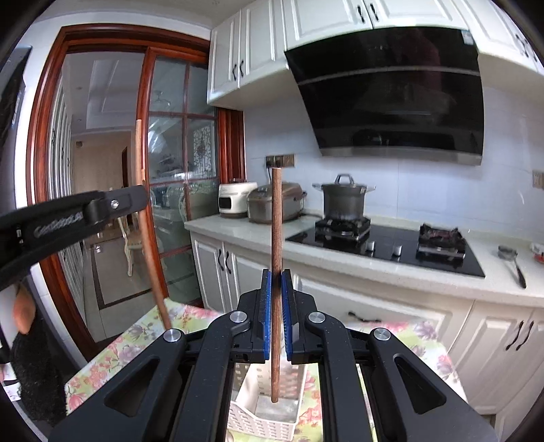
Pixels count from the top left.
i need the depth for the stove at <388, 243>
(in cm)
75.6 centimeters
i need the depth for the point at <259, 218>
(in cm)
116.3 centimeters
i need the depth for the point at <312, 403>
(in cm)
26.7 centimeters
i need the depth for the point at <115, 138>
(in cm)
379.0 centimeters
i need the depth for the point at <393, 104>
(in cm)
70.8 centimeters
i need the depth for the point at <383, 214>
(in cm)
106.9 centimeters
